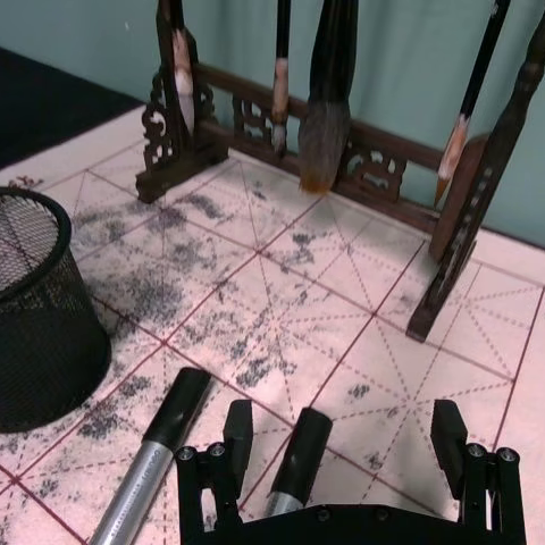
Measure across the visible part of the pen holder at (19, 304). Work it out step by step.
True span ≈ 12.2 cm
Edge pixels: (36, 192), (36, 427)
Apparent span = 427 − 192 = 235 px
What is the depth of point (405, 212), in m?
0.30
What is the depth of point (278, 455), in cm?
23.6
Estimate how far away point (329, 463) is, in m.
0.23
